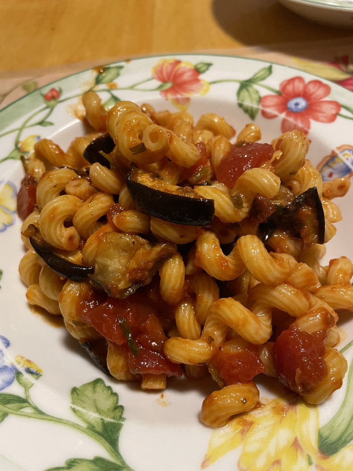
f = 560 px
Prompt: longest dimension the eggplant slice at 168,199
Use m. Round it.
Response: 0.04

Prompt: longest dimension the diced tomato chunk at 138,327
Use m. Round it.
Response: 0.04

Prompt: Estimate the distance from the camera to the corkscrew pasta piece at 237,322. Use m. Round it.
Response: 0.22

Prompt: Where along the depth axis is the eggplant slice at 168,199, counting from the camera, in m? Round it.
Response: 0.21

